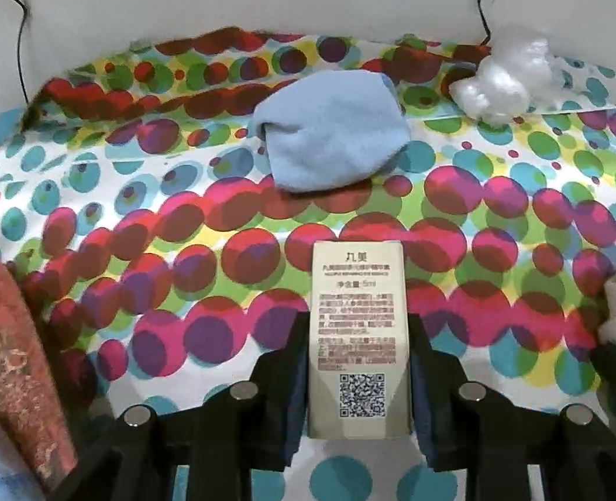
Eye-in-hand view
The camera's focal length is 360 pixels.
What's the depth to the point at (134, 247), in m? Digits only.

0.181

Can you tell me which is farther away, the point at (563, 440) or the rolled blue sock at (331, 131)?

rolled blue sock at (331, 131)

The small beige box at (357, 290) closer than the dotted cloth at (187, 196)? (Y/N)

Y

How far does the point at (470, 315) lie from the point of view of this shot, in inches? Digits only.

5.6

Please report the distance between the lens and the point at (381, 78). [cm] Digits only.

17.0

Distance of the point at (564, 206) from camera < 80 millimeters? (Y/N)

N

